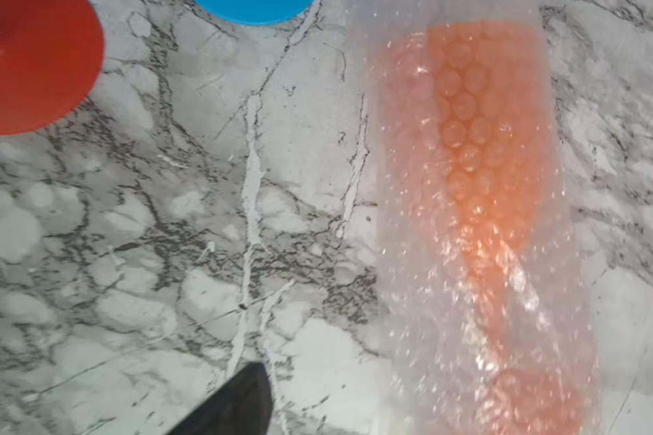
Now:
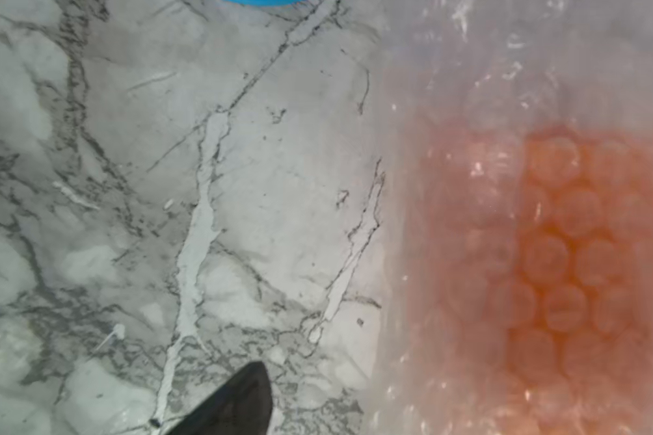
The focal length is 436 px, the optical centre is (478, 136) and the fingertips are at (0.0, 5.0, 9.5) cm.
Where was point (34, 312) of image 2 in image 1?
[156, 241]
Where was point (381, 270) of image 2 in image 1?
[375, 181]
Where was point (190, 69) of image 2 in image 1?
[232, 71]
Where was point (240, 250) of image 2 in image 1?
[280, 181]
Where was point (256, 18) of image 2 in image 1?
[267, 33]
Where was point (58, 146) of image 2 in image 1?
[158, 132]
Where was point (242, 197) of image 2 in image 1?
[276, 146]
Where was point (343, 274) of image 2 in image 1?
[351, 187]
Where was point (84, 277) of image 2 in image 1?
[184, 213]
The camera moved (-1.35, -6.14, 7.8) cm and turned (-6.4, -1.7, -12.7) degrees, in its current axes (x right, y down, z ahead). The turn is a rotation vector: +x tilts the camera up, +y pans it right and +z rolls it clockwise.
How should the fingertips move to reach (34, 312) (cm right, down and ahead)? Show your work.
Same point in image 1: (156, 241)
Lens distortion: small
Without the rotation = (156, 241) rotated by (6.4, 1.7, 12.7) degrees = (170, 120)
Disparity in y = 120 - 312 = -192 px
Pixels from centre = 120 - 136 = -16 px
Depth = (focal length * move down - pixels from centre * move ahead) / disparity = (436 * (-6.14) - (-16) * 7.8) / (-192) = (-2677.04 - (-124.8)) / (-192) = -2552.24 / (-192) = 13.3 cm
Right of the camera ≈ -13.6 cm
Down from the camera ≈ 5.0 cm
Offset = (right, down, depth) - fingertips = (-13.6, 5.0, 13.3) - (0.0, 5.0, 9.5) = (-13.6, 0.0, 3.8) cm
Between the fingers? no
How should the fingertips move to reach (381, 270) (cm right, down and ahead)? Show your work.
Same point in image 1: (375, 181)
Lens distortion: small
Without the rotation = (375, 181) rotated by (6.4, 1.7, 12.7) degrees = (387, 110)
Disparity in y = 110 - 270 = -160 px
Pixels from centre = 110 - 136 = -26 px
Depth = (focal length * move down - pixels from centre * move ahead) / disparity = (436 * (-6.14) - (-26) * 7.8) / (-160) = (-2677.04 - (-202.8)) / (-160) = -2474.24 / (-160) = 15.5 cm
Right of the camera ≈ -3.4 cm
Down from the camera ≈ 4.5 cm
Offset = (right, down, depth) - fingertips = (-3.4, 4.5, 15.5) - (0.0, 5.0, 9.5) = (-3.4, -0.5, 6.0) cm
Between the fingers? no
